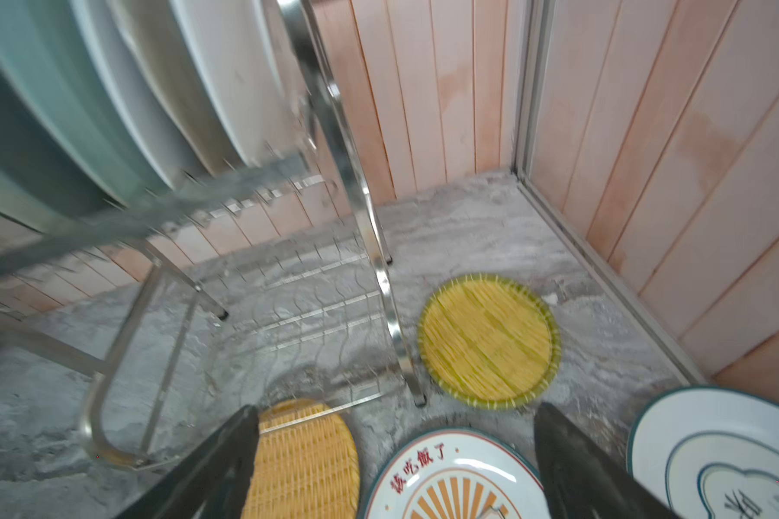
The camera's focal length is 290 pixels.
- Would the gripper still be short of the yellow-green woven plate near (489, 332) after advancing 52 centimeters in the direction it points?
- no
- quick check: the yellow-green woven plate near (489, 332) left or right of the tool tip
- right
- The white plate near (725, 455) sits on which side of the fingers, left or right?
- right
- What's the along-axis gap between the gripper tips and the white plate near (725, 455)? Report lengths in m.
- 0.100 meters
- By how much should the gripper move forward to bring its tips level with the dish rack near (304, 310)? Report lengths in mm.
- 341 millimeters
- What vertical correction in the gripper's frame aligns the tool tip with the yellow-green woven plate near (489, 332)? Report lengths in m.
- down 0.178 meters
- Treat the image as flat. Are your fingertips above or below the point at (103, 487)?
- above
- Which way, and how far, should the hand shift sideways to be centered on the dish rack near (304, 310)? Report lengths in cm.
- left 15.0 centimeters
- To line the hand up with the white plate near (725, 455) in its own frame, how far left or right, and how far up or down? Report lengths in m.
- right 0.313 meters / down 0.193 meters
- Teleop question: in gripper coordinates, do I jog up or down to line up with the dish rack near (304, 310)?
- down
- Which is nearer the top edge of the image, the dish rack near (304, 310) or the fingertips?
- the dish rack near (304, 310)
